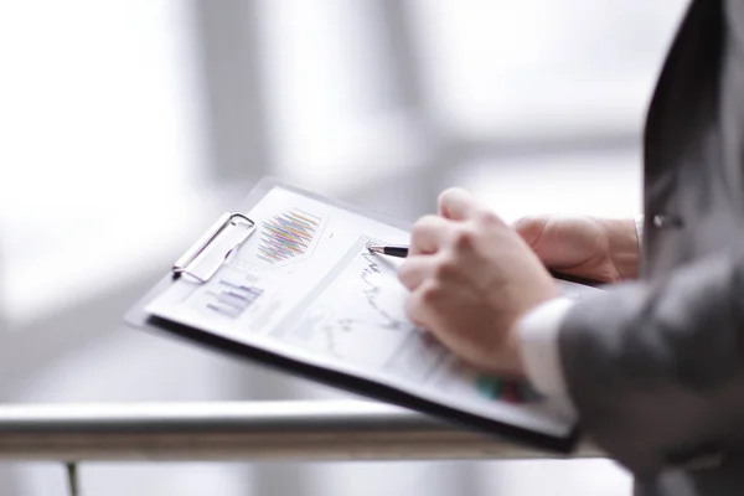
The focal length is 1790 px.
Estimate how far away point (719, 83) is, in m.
1.20
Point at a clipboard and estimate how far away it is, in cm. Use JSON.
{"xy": [299, 367], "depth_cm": 115.0}
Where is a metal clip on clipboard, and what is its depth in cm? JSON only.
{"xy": [215, 247], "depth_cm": 127.3}
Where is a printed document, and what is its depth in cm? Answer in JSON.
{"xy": [344, 309], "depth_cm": 123.4}
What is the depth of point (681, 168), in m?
1.22
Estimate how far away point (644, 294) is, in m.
1.09
